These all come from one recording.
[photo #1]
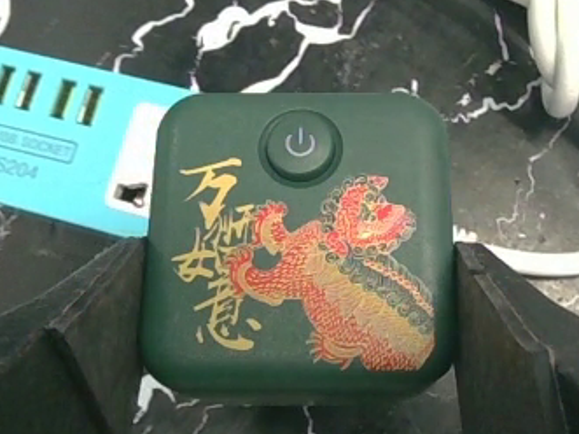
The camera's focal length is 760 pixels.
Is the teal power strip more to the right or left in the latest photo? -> left
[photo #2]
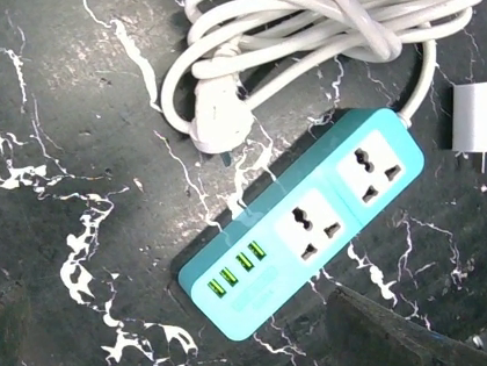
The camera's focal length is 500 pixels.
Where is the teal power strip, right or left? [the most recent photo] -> right
